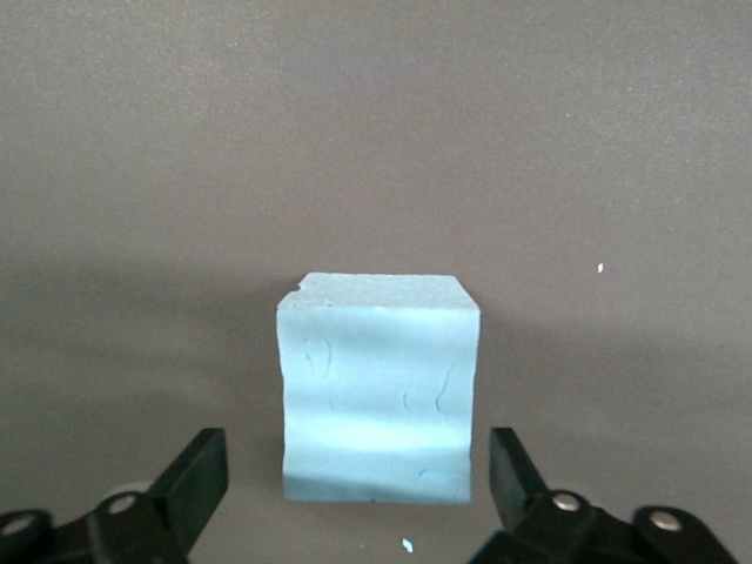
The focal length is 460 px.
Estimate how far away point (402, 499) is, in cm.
14.2
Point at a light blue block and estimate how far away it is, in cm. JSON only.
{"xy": [380, 347], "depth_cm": 13.3}
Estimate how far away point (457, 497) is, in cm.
14.2
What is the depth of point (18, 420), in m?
0.203
